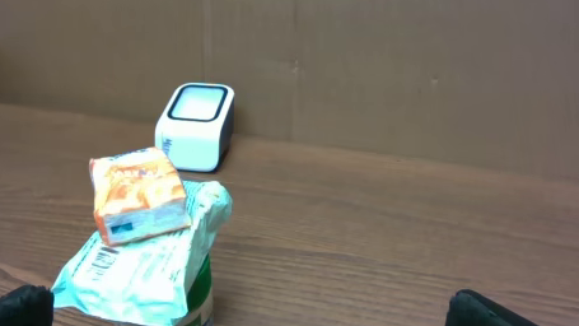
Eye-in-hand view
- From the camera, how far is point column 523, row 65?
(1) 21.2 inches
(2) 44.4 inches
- 1
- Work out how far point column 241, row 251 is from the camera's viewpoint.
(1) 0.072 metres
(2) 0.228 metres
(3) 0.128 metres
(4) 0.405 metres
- 4
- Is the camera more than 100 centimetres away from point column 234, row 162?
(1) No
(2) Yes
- 1
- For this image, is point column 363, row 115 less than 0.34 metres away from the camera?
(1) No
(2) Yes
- 1
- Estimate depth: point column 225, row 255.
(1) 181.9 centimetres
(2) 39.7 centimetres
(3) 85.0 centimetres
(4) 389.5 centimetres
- 2
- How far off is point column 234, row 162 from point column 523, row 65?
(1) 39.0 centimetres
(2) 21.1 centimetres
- 1
